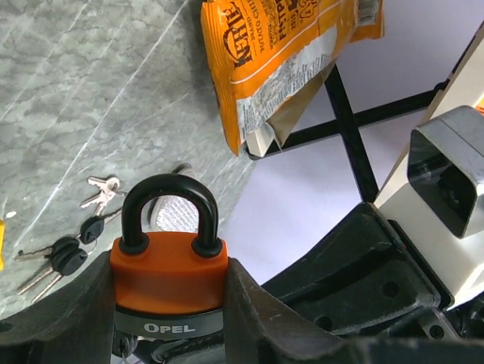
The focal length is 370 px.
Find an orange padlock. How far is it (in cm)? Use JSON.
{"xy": [169, 273], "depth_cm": 12.7}
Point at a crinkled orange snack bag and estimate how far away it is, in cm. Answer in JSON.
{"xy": [269, 40], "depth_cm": 33.1}
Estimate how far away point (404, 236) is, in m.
0.180
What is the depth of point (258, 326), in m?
0.081
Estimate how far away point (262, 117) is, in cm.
40.4
